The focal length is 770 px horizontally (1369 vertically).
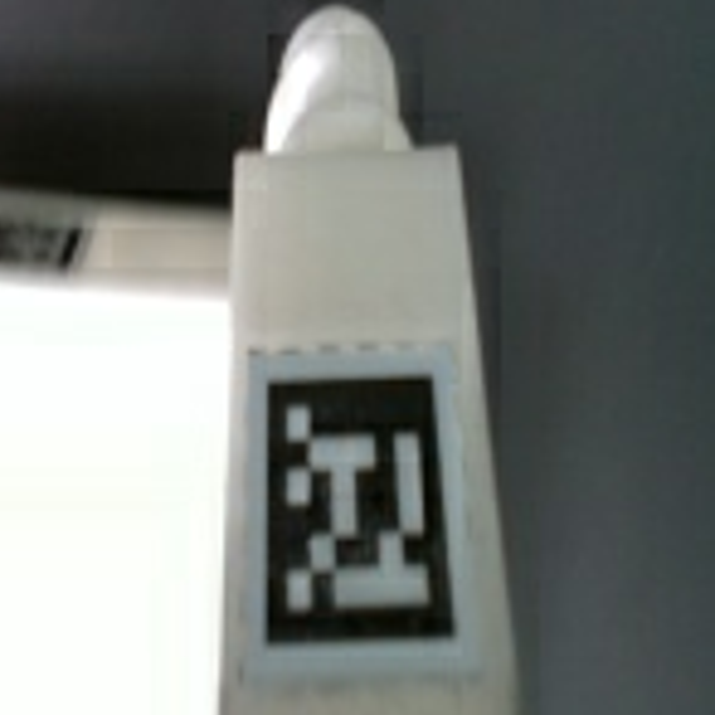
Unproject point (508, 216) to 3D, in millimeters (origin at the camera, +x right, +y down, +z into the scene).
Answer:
(38, -20, 197)

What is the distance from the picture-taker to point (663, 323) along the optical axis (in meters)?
0.210

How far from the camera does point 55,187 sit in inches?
7.21

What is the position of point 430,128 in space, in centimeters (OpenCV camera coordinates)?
(1.8, -3.2, 19.3)

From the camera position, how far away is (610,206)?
0.656 feet

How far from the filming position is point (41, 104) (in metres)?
0.178

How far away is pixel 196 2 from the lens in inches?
7.02

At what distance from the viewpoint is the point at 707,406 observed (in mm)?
219

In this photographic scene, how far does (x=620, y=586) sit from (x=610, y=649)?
0.013 m

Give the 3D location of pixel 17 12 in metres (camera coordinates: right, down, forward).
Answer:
(-0.077, -0.044, 0.171)

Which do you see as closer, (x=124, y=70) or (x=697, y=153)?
(x=124, y=70)

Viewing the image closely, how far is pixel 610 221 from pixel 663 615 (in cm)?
7.5

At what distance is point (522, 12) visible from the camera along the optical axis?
7.46 inches

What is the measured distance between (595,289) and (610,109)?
0.084ft

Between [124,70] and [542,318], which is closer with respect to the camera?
[124,70]

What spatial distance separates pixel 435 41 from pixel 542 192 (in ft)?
0.114

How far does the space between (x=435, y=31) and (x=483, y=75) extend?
0.044ft

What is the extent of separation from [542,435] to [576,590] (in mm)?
32

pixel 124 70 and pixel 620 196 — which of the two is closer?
pixel 124 70

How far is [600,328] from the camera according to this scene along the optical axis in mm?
206

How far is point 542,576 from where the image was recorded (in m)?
0.221
